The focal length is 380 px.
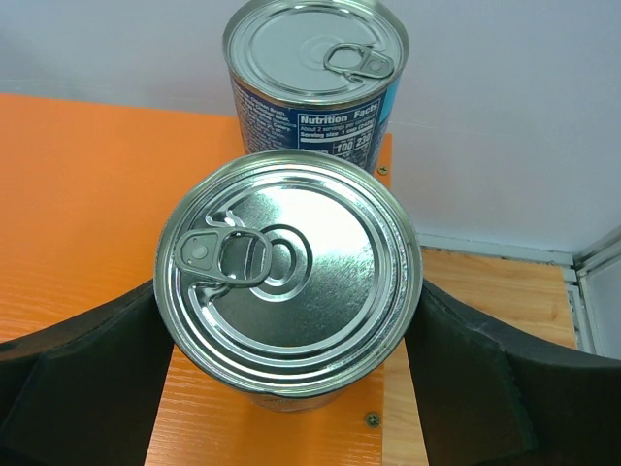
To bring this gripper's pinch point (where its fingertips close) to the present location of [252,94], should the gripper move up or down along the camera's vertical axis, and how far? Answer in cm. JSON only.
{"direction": "up", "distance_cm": 7.9}

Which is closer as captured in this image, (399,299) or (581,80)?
(399,299)

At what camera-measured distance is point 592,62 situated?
349 mm

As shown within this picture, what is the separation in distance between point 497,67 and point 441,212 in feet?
0.85

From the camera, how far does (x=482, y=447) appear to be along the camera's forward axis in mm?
78

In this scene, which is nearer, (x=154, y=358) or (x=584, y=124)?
(x=154, y=358)

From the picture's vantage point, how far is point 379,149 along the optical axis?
21.2 centimetres

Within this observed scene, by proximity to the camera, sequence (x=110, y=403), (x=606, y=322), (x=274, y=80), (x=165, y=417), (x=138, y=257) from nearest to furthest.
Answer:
(x=110, y=403)
(x=274, y=80)
(x=165, y=417)
(x=138, y=257)
(x=606, y=322)

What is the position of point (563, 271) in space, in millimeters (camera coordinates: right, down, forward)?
(428, 69, 626)

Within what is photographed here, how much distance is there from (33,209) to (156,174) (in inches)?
3.36

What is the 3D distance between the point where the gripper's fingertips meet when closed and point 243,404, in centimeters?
9.7

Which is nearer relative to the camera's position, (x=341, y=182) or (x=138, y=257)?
(x=341, y=182)

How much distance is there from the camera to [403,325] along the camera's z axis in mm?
111

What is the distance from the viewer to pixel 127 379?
100 mm

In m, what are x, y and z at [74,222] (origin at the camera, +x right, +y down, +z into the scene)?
(-0.158, -0.005, 0.254)

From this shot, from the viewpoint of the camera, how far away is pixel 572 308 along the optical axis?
601 mm

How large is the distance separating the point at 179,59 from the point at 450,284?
50.0 cm

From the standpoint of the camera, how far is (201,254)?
116 mm

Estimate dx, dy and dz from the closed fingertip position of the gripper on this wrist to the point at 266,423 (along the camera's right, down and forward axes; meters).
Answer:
(-0.016, 0.083, 0.050)

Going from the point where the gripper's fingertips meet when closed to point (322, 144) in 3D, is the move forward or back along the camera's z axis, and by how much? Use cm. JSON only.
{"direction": "forward", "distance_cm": 2.7}

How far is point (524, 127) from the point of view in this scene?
42.6cm

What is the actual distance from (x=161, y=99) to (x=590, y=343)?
2.342 feet

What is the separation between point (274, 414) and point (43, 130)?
0.27 metres

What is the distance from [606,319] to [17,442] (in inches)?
28.92

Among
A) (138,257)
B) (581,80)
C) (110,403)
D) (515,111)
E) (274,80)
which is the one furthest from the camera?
(515,111)

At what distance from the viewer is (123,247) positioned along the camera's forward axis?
24.6cm

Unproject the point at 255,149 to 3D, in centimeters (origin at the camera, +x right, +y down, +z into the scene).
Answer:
(-2.8, -4.3, 19.9)
